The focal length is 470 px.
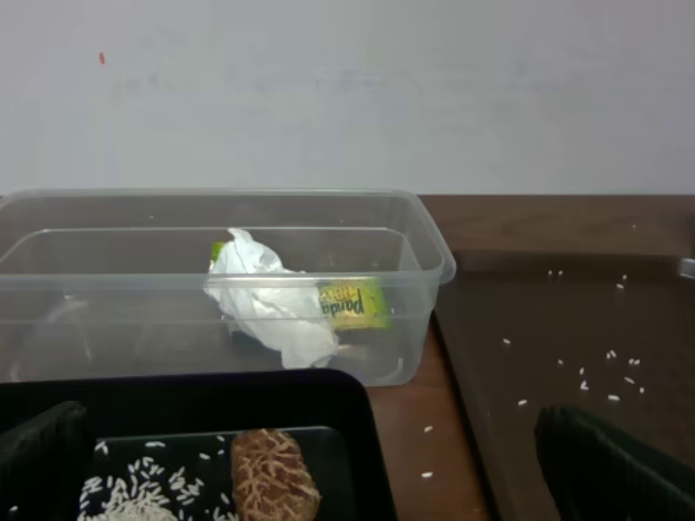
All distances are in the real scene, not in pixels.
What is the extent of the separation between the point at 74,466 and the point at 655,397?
36.3 cm

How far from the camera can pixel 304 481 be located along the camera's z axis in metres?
0.24

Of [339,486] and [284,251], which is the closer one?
[339,486]

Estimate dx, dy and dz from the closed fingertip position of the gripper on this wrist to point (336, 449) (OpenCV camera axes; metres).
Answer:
(0.000, 0.078, 0.184)

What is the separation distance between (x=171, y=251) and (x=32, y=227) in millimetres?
106

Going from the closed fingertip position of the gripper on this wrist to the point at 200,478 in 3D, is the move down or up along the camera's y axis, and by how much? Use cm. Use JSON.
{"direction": "down", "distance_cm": 8.6}

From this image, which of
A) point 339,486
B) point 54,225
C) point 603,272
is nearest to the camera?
point 339,486

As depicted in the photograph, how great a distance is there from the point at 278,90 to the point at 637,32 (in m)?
0.42

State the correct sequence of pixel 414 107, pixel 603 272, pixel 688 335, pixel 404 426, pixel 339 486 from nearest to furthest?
1. pixel 339 486
2. pixel 404 426
3. pixel 688 335
4. pixel 603 272
5. pixel 414 107

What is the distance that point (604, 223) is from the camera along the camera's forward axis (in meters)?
0.58

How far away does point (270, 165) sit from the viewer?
23.24 inches

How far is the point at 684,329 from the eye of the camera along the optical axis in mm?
401

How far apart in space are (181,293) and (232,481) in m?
0.11

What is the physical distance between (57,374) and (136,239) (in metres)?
0.12

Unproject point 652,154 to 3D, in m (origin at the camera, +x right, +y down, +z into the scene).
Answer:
(0.401, -0.141, 0.641)

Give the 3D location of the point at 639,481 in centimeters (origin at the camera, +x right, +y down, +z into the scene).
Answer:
(4.3, 3.3, 7.1)

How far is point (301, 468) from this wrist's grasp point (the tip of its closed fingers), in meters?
0.17

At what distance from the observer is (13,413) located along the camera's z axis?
0.26 metres

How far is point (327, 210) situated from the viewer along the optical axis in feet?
1.25

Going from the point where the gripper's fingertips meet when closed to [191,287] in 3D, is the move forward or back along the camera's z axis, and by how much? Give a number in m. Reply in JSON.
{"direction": "forward", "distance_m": 0.161}

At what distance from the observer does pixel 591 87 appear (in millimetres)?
589

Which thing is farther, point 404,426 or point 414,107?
point 414,107

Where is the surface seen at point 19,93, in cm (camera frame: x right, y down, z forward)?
(-37.9, -19.3, 51.6)

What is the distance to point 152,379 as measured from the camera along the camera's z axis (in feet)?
0.86

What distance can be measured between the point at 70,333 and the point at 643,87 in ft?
2.21

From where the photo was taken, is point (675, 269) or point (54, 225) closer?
point (54, 225)

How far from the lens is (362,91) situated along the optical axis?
1.837 ft
